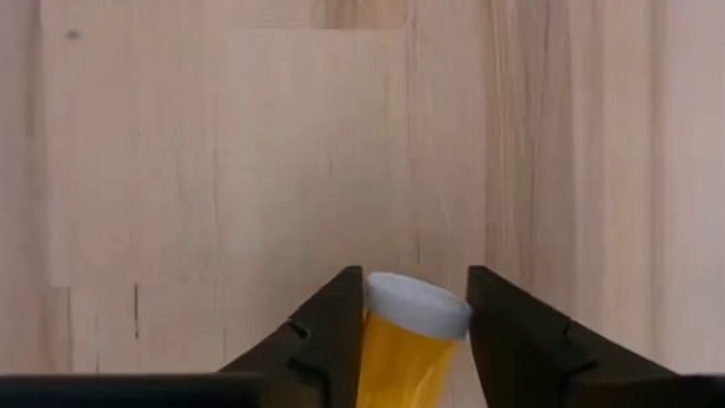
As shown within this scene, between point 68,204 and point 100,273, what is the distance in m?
0.019

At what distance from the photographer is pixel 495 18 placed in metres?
0.117

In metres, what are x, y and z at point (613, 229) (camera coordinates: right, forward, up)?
(0.070, 0.117, -0.007)

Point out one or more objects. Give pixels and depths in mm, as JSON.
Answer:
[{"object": "small orange bottle", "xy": [403, 356], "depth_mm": 95}, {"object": "white cap", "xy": [418, 304], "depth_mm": 94}]

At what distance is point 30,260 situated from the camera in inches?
4.34

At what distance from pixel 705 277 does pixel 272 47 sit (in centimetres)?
13.7

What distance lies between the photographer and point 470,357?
115 millimetres

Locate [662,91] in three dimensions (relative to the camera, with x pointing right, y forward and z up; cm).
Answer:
(8.5, 11.8, 3.2)

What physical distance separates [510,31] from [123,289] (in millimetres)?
123

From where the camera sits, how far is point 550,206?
11.6 cm

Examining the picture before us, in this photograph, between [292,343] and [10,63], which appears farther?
[10,63]

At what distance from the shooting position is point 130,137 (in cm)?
11.2

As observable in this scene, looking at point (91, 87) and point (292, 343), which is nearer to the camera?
point (292, 343)

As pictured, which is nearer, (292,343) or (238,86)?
(292,343)

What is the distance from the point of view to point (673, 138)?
0.388 feet

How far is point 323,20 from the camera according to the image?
0.376 feet

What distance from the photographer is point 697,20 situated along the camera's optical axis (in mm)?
119
